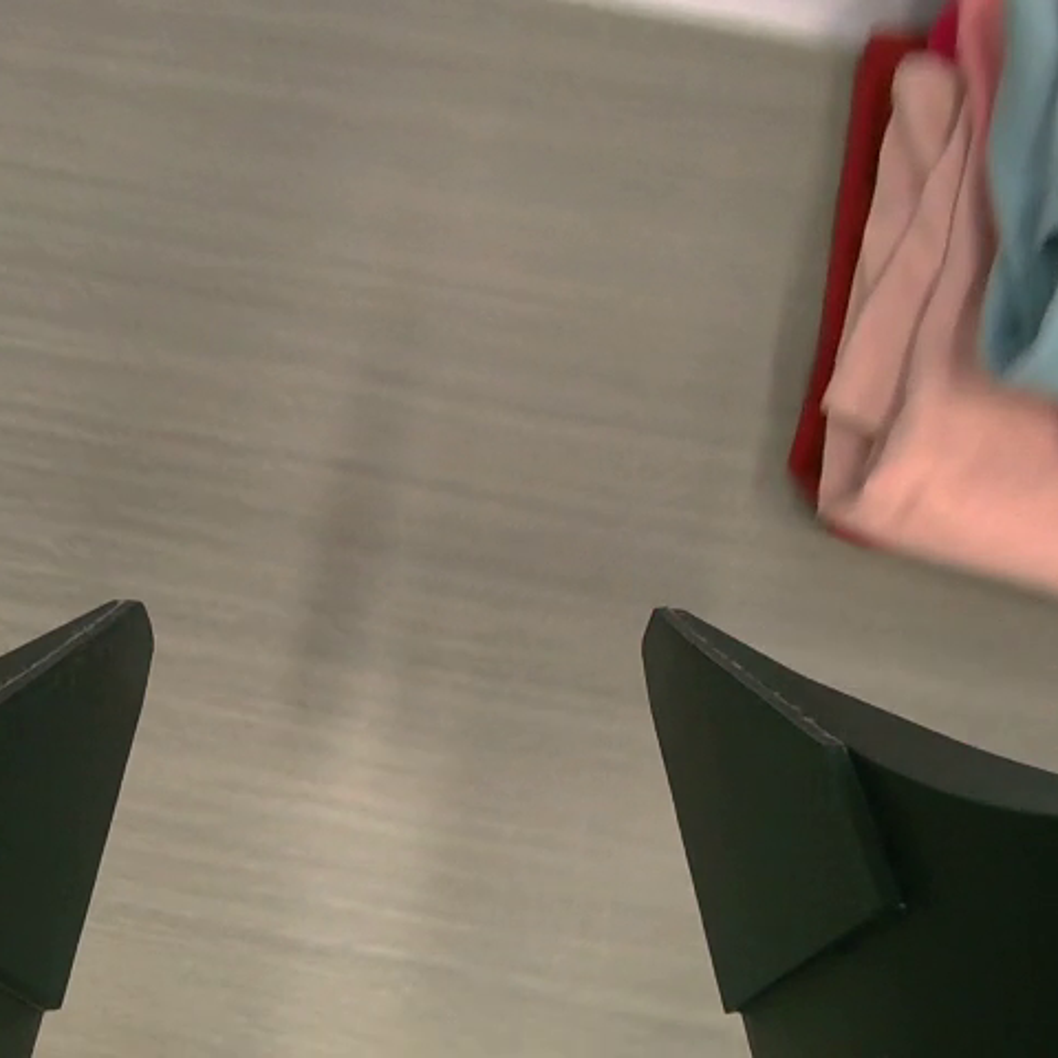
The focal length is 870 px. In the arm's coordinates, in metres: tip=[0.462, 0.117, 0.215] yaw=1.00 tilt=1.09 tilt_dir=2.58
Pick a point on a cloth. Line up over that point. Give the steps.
Cloth: pixel (1048, 307)
Where the gripper would land: (404, 679)
Error right in the image ≈ 0.196 m
Error up in the image ≈ 0.108 m
Image right, in the arm's axes = (cos(yaw), sin(yaw)) = (cos(1.00), sin(1.00)) = (0.540, 0.841)
Image up, in the arm's axes = (-sin(yaw), cos(yaw)) = (-0.841, 0.540)
Move = error right * image right + error up * image up = 0.196 * (0.540, 0.841) + 0.108 * (-0.841, 0.540) = (0.015, 0.223) m
New position = tip + move = (0.462, 0.117) + (0.015, 0.223) = (0.477, 0.340) m
Distance to move = sqrt(0.015^2 + 0.223^2) = 0.224 m
Lined up before moving (within 0.02 m)? 0.224 >= 0.02, so no
